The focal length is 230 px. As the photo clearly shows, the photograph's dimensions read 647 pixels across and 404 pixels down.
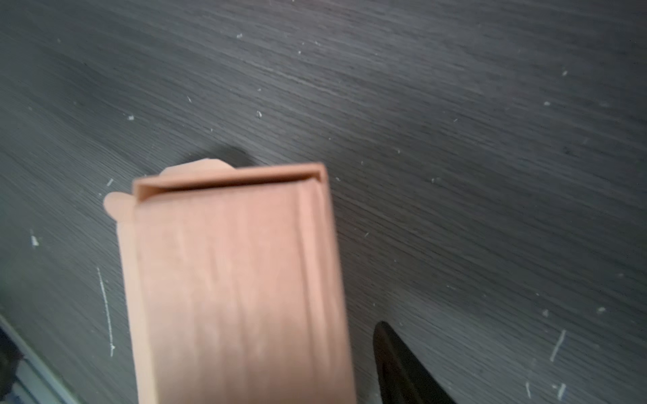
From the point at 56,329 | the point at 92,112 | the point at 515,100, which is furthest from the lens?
the point at 56,329

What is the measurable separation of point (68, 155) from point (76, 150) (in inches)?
0.48

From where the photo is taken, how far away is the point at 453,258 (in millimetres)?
126

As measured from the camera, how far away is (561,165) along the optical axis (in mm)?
111

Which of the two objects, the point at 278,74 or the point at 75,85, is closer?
the point at 278,74

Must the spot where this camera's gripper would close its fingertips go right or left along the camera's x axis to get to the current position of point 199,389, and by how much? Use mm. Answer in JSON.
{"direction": "left", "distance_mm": 24}

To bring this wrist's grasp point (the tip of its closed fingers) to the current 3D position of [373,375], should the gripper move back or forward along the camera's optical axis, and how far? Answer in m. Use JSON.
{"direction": "forward", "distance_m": 0.047}

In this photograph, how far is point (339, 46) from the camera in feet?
0.45

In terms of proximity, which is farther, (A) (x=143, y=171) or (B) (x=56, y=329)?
(B) (x=56, y=329)

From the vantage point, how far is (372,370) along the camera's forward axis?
5.55 inches

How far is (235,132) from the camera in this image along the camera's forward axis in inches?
6.36

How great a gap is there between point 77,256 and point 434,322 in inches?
12.05

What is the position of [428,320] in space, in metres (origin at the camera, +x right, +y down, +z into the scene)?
(0.069, 0.063, 0.131)

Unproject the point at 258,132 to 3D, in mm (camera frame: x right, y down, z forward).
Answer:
(-35, -46, 156)

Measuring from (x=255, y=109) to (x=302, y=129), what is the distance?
37 millimetres

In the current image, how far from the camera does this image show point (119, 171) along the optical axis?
0.642 ft

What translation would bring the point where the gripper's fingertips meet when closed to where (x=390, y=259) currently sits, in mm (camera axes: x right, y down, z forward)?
(50, -19, 41)

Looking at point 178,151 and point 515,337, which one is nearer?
point 515,337

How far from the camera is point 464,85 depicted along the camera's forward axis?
12.1 centimetres

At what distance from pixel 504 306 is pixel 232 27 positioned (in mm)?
233

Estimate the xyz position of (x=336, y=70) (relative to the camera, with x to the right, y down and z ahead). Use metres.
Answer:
(0.017, -0.077, 0.140)

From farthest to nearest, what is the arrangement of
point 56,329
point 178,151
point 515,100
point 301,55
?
point 56,329 → point 178,151 → point 301,55 → point 515,100

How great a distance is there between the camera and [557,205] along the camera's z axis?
11.2 cm

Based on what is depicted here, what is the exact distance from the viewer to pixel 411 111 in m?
0.13

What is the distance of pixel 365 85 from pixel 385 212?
0.238 ft

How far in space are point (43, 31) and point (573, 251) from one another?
1.426 feet

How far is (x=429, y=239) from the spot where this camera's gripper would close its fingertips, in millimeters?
84
